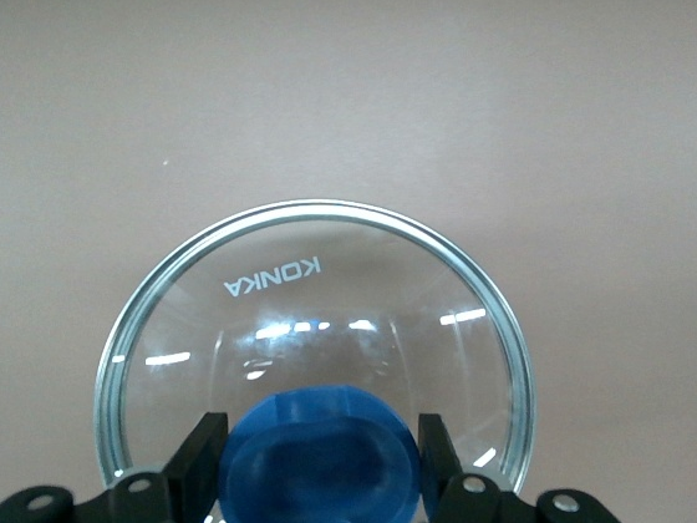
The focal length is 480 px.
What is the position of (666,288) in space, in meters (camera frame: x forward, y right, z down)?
(0.368, 0.246, 0.021)

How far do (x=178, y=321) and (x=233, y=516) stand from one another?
0.364ft

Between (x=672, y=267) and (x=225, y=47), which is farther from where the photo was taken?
(x=672, y=267)

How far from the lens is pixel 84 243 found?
0.355 m

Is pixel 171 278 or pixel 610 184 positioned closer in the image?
pixel 171 278

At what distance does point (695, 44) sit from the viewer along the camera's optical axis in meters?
0.343

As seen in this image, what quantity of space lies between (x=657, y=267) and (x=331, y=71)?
0.942ft

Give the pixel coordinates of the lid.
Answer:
(324,285)

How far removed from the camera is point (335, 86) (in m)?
0.343

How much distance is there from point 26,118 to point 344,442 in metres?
0.342

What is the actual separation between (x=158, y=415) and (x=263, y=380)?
0.051 m

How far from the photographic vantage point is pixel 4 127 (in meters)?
0.343

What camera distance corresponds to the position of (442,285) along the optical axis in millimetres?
259

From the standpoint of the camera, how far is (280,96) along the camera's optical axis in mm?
343

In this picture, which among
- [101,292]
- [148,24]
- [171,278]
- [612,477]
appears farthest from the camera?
[612,477]

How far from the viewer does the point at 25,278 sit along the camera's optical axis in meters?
0.358

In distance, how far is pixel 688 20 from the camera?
0.340 m

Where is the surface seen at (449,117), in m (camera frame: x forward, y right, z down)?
(0.347, 0.074, -0.104)
